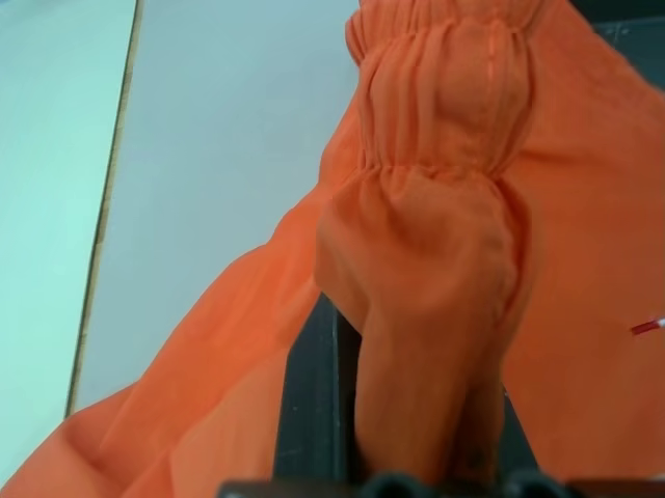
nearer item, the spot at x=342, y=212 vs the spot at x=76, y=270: The spot at x=342, y=212.
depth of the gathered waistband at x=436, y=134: 2.7 inches.
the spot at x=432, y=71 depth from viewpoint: 2.8 inches.
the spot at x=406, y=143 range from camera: 2.8 inches.
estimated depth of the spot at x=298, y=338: 2.8 inches.
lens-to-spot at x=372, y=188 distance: 2.8 inches.
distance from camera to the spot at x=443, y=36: 2.9 inches.
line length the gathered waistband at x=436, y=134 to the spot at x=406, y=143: 0.2 inches.
